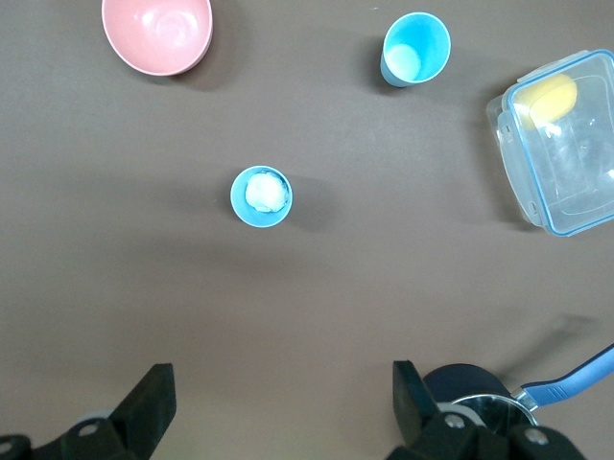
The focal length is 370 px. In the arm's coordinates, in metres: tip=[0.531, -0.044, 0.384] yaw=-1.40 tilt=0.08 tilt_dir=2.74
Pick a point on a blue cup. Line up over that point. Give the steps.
Blue cup: pixel (261, 219)
Spot straight below the gripper: (310, 224)
Error right in the image ≈ -0.067 m
Error up in the image ≈ 0.013 m
Image right, in the arm's axes = (cos(yaw), sin(yaw)) = (cos(-1.40), sin(-1.40)) = (0.170, -0.985)
Image up, in the arm's axes = (-sin(yaw), cos(yaw)) = (0.985, 0.170)
Move = error right × image right + error up × image up = -0.067 × (0.170, -0.985) + 0.013 × (0.985, 0.170) = (0.001, 0.068) m
New position = tip + move = (0.531, -0.044) + (0.001, 0.068) = (0.532, 0.024) m
Length of the move = √(0.001² + 0.068²) = 0.068 m
Lined up before moving (within 0.02 m)? 0.068 ≥ 0.02, so no
